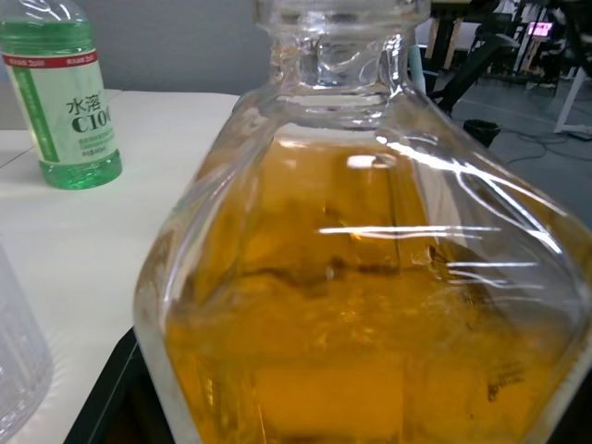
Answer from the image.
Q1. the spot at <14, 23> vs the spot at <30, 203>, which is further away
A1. spot at <30, 203>

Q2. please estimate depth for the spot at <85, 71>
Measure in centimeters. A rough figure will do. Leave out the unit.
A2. 27

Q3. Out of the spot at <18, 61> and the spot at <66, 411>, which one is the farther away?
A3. spot at <18, 61>

